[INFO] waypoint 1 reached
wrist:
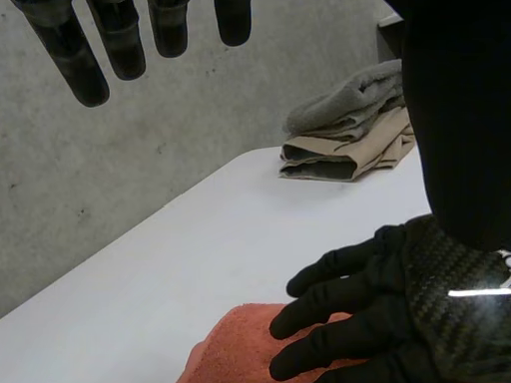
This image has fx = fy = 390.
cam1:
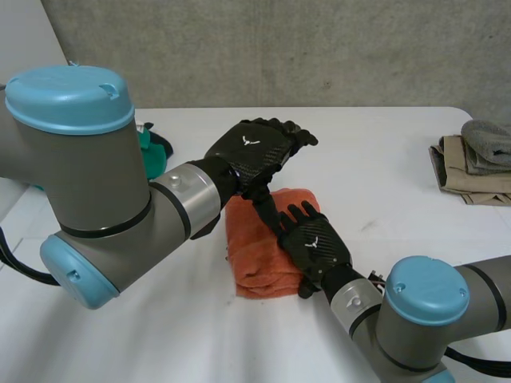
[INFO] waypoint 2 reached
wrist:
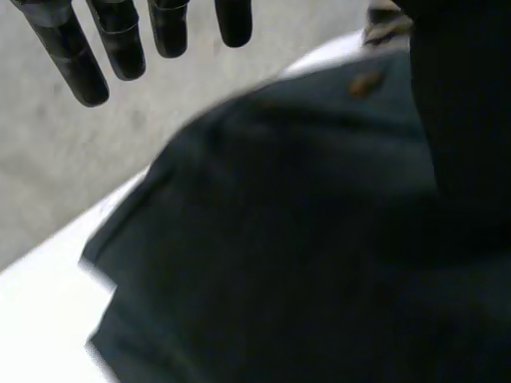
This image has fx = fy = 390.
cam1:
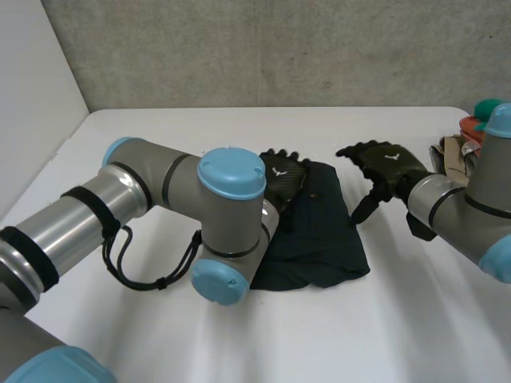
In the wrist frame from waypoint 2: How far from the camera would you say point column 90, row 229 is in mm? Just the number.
480
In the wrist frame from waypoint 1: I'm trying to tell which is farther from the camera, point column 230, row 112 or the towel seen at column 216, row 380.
point column 230, row 112
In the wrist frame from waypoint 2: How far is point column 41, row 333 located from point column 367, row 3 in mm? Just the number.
944
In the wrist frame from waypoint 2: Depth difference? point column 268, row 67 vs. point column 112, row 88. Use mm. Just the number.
177
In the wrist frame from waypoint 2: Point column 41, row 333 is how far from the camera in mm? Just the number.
293
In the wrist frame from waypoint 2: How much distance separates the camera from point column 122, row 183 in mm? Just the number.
609
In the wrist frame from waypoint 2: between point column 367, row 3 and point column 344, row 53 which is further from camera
point column 367, row 3
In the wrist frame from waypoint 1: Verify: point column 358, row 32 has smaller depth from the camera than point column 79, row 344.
No
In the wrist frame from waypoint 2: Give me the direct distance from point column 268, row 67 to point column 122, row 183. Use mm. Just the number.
365
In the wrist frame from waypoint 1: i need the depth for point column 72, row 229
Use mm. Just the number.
667
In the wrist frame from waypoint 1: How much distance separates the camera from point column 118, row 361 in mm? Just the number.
379
